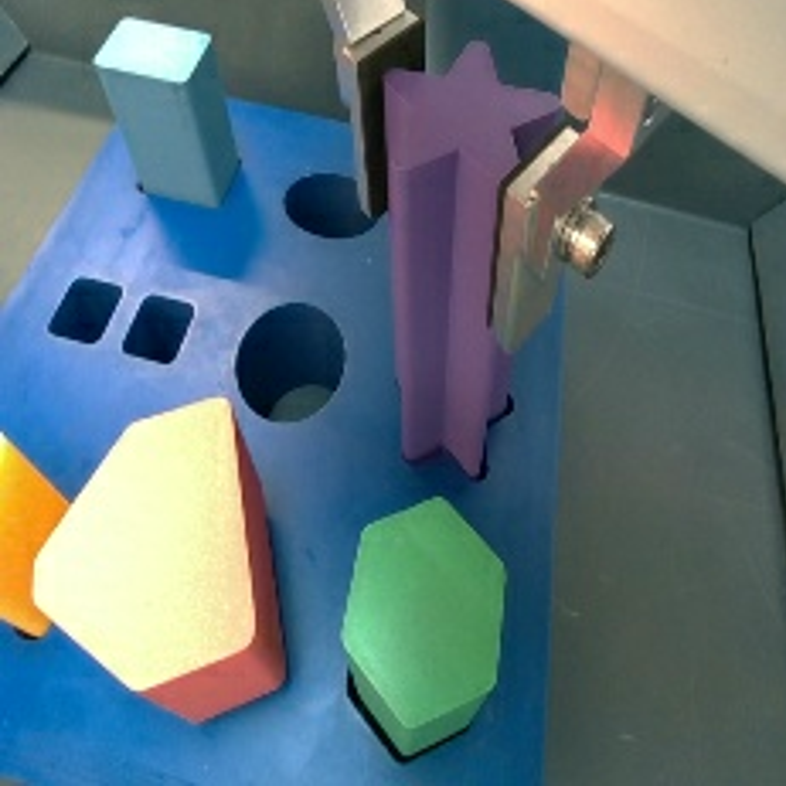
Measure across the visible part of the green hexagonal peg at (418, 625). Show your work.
Actual size: about 3.5 cm
Edges: (345, 619), (497, 632)
Size in pixels = sqrt((497 - 345)^2 + (632 - 619)^2) = 153 px
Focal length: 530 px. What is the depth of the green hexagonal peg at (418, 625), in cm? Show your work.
Distance = focal length * actual size / size in pixels = 530 * 3.5 / 153 = 12.1 cm
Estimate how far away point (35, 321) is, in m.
0.213
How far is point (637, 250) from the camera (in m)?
0.311
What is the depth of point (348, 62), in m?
0.135
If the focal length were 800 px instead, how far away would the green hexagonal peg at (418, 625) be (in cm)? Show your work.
Distance = focal length * actual size / size in pixels = 800 * 3.5 / 153 = 18.3 cm
